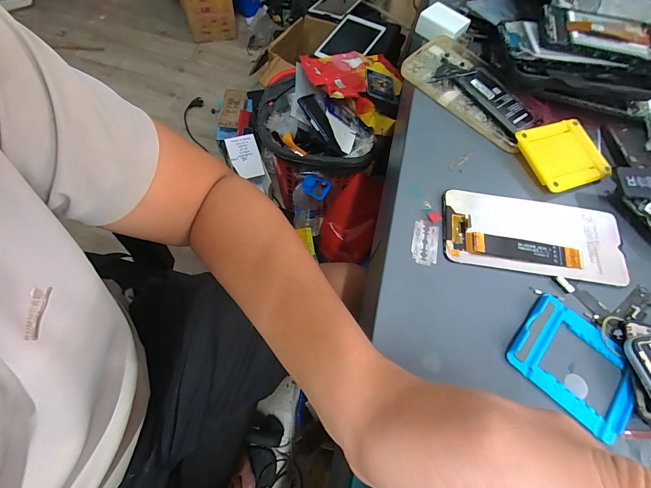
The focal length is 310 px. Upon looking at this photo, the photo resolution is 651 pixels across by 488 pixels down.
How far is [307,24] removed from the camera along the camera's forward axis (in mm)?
1217

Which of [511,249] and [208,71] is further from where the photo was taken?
[208,71]

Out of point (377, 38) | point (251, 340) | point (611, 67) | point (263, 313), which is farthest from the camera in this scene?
point (377, 38)

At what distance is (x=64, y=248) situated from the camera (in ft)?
0.68

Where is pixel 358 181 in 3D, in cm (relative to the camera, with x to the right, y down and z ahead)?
(9.3, -17.6, 86.6)

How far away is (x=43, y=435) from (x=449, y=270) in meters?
0.34

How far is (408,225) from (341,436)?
0.575 ft

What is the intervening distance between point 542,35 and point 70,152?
43.8 centimetres

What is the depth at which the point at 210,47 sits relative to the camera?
4.637 ft

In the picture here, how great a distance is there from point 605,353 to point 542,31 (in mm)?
317

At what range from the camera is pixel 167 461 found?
39.3 centimetres

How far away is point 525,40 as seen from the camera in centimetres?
32.8

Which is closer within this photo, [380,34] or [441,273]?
[441,273]

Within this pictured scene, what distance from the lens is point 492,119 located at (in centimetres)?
32.6

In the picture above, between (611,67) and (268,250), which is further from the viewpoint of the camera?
(611,67)

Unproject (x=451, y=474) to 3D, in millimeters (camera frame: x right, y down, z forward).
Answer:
(43, 79, 106)

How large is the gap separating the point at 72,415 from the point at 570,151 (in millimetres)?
492

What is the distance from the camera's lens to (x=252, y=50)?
1415mm

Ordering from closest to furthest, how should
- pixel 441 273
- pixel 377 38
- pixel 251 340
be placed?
pixel 441 273 < pixel 251 340 < pixel 377 38

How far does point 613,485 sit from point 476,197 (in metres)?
0.23

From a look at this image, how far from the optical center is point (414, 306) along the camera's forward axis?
0.25 meters

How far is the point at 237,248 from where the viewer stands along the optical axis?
0.25 metres

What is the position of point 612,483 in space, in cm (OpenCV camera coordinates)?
(8.5, 7.1, 9.1)
